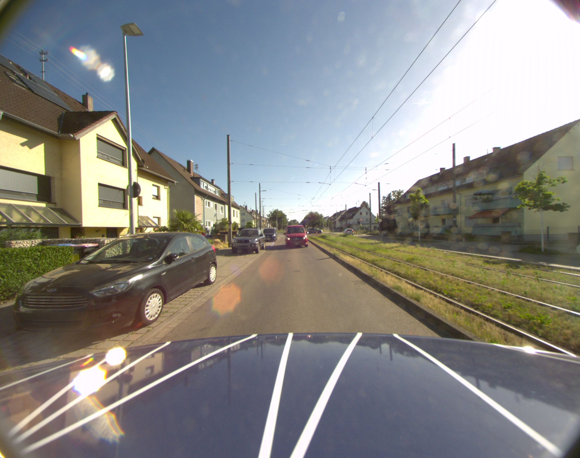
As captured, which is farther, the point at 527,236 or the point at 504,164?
the point at 504,164

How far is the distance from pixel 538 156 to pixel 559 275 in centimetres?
2305

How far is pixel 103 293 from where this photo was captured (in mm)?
2819

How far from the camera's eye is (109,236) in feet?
45.1

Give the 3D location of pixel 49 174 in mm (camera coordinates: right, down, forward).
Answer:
(-11845, -2759, 9966)

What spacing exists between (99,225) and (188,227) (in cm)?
452

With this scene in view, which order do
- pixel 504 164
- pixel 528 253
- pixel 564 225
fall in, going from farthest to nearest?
pixel 504 164 > pixel 564 225 > pixel 528 253

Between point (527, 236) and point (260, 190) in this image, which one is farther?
point (260, 190)

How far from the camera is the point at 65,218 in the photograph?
10.5 meters

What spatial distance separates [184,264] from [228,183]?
1459 cm

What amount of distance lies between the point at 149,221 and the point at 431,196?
38020 millimetres

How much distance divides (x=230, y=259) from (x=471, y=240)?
2617 cm

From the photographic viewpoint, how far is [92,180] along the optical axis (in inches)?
439

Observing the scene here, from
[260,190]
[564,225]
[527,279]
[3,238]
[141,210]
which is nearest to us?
[527,279]

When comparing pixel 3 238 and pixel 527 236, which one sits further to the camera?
pixel 527 236

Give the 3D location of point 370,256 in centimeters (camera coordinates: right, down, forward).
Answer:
(449, 144, 1157)

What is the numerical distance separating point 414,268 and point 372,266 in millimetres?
1554

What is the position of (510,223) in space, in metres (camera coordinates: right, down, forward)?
(23.37, -0.88, 21.71)

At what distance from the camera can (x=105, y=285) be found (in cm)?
303

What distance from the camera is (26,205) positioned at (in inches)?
359

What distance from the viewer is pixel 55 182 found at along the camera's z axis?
10.3 m

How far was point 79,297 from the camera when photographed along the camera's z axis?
2747mm

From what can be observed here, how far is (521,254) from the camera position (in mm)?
12009
